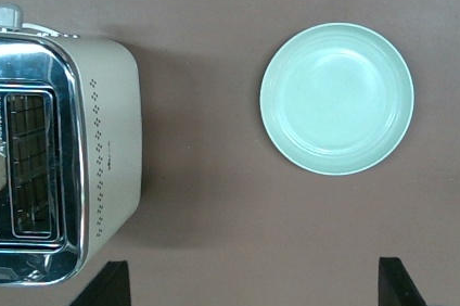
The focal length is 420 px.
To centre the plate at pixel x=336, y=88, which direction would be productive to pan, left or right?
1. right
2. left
1.
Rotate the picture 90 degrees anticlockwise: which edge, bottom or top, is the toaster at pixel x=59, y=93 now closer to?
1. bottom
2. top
1.
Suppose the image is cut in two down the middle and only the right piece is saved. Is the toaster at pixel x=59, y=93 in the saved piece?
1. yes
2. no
2.
